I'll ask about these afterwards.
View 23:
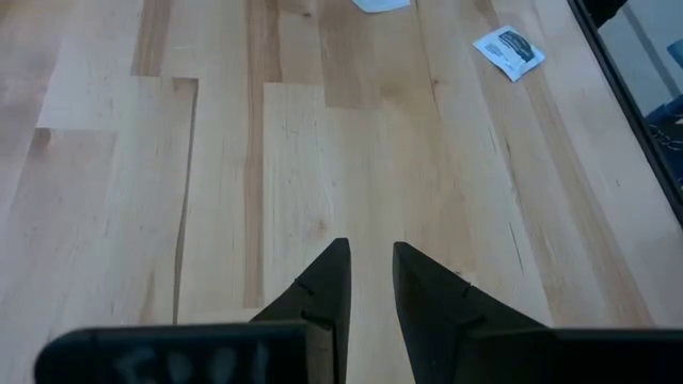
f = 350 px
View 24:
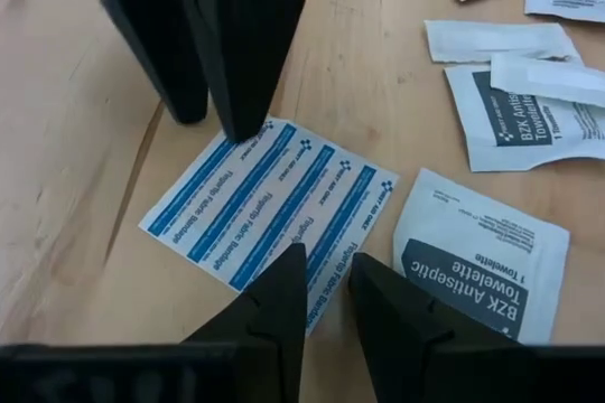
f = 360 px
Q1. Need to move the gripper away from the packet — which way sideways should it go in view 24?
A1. left

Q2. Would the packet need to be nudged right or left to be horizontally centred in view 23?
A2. left

